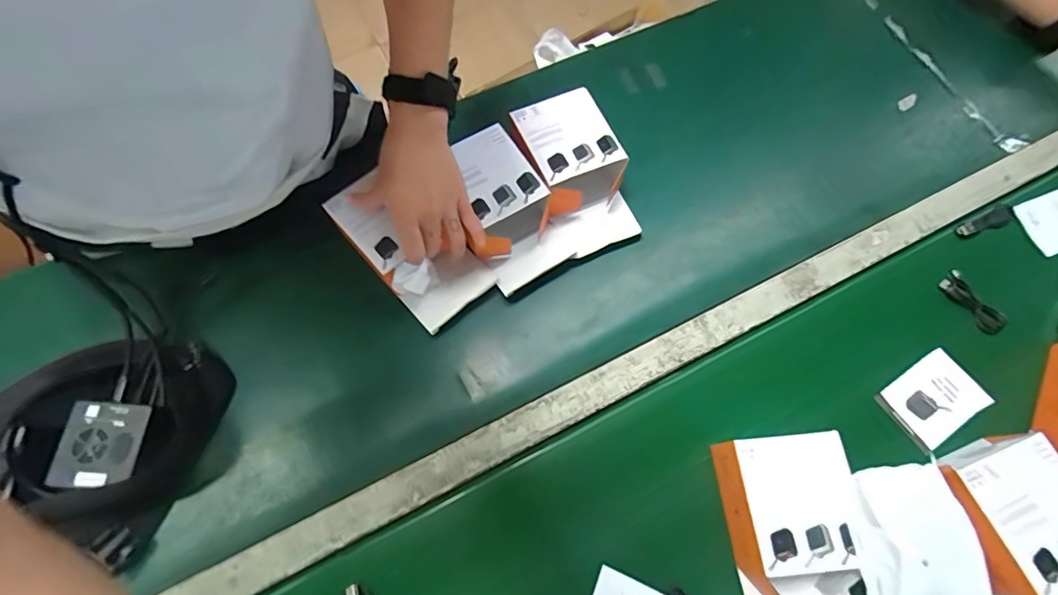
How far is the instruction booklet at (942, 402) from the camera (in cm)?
52.2
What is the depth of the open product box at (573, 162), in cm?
57.2
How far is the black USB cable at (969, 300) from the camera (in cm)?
55.5
